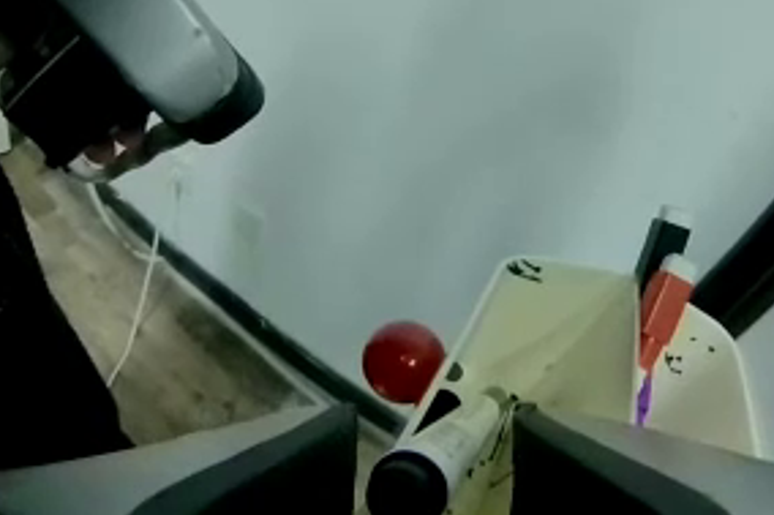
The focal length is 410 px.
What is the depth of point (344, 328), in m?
0.919
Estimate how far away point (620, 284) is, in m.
0.164
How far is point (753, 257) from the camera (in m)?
0.156
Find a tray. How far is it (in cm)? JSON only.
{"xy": [560, 320], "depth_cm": 17.6}
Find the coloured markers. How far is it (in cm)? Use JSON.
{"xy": [658, 320], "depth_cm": 13.5}
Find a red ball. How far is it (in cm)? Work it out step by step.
Pixel: (404, 361)
Edge pixels: (382, 397), (418, 324)
Span in the image = √((418 - 382)² + (397 - 324)²) = 81 px
True span ≈ 3.0 cm
Depth = focal length · true span / span in the image = 410 · 3.0 / 81 = 15.2 cm
